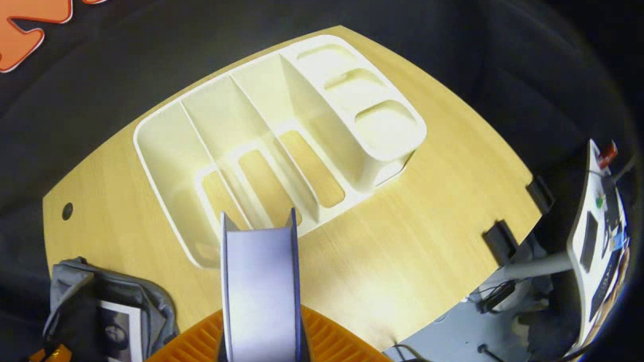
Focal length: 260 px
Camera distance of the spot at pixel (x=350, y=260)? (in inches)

14.7 inches

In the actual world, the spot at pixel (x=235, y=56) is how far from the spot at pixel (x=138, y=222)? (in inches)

20.1 inches

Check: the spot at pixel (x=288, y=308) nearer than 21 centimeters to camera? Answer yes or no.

yes

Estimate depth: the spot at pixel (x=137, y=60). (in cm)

38.4 centimeters

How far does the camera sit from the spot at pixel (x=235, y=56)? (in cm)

55.9 centimeters

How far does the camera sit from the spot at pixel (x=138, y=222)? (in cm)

41.6 centimeters

